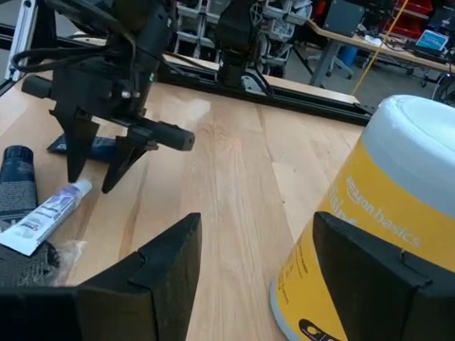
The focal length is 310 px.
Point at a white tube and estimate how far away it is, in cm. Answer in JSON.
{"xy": [24, 236], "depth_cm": 27.6}
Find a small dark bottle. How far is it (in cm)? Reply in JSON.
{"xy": [15, 195], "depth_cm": 30.4}
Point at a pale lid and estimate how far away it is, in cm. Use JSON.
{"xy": [449, 156], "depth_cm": 15.4}
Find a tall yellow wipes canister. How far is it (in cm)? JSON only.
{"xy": [428, 188], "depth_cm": 16.0}
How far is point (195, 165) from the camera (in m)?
0.44
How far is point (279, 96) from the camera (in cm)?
68.6
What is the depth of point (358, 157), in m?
0.20
